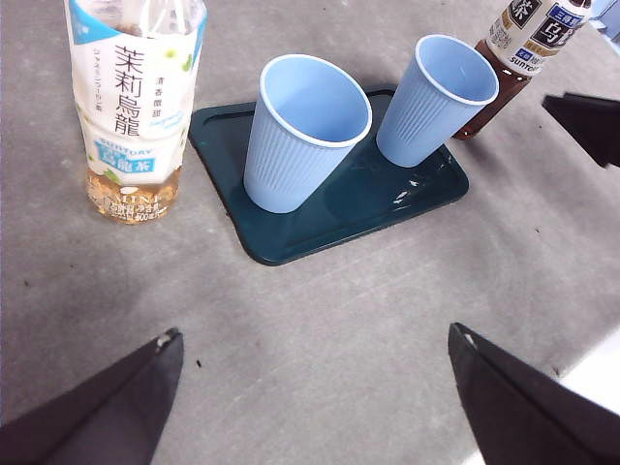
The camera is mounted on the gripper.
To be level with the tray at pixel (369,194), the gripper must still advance 12 inches.
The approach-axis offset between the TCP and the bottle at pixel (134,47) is 4 inches.
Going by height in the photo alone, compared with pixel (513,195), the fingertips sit lower.
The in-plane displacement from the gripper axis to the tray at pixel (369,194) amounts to 2 inches to the right and 2 inches down.
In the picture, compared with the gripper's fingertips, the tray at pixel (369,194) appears higher.
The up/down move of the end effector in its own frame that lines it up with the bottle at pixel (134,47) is 3 inches up.
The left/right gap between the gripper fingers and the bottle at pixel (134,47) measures 3 inches to the left.
